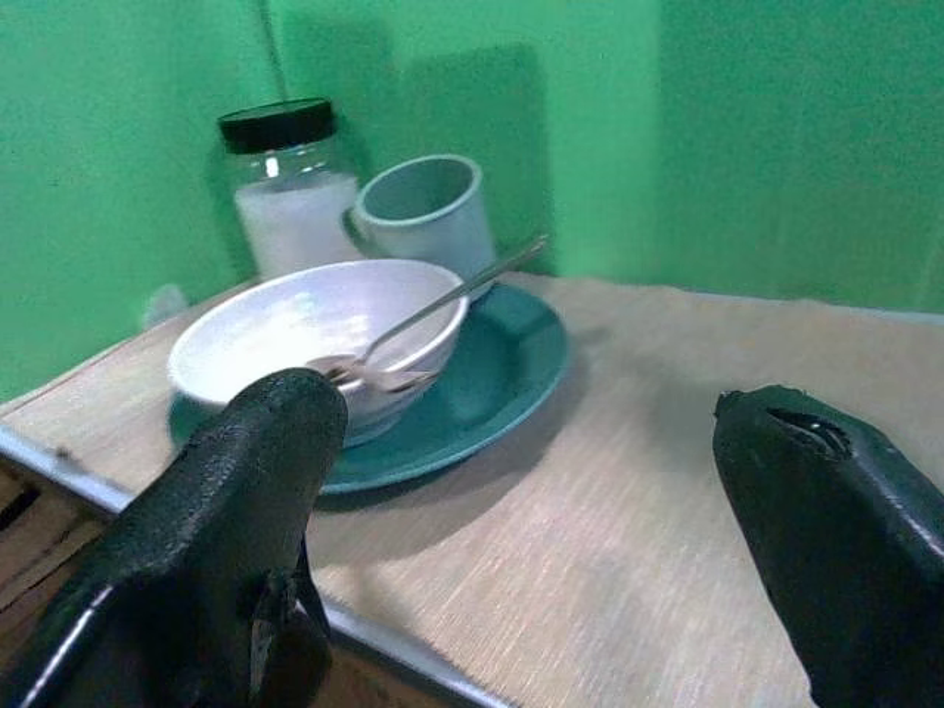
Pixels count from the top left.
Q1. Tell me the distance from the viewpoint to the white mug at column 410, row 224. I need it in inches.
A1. 13.5 inches

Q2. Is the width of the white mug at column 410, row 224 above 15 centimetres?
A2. No

